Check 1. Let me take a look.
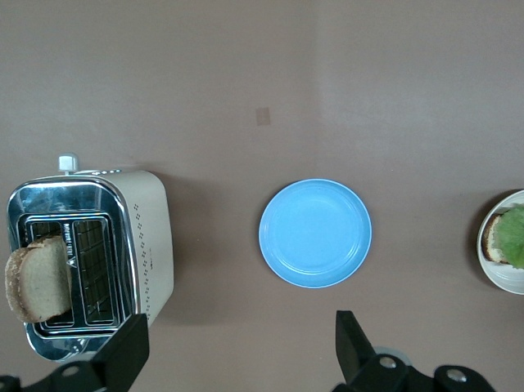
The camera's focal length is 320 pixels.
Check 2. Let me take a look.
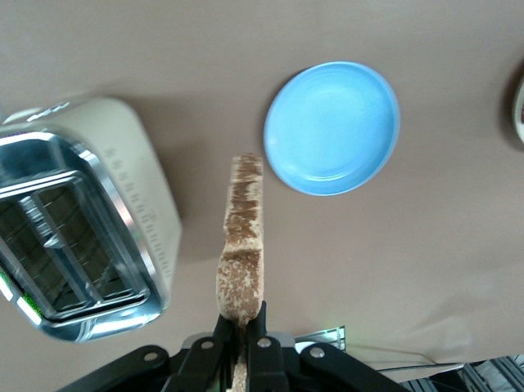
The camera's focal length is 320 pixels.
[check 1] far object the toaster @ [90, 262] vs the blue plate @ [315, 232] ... the blue plate
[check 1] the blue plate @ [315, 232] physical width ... 20.1 centimetres
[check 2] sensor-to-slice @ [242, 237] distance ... 14.2 centimetres
